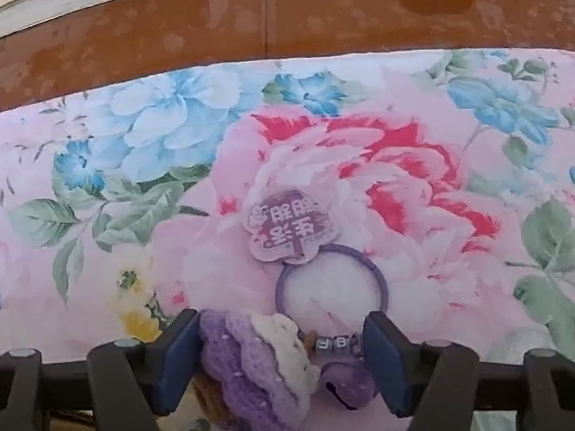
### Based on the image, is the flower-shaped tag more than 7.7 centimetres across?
no

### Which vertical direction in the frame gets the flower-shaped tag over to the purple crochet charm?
down

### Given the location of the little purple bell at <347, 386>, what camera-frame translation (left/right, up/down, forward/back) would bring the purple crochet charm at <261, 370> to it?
right by 2.8 centimetres, then down by 1.4 centimetres, then forward by 2.1 centimetres

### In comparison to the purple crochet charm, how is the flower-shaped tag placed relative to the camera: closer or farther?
farther

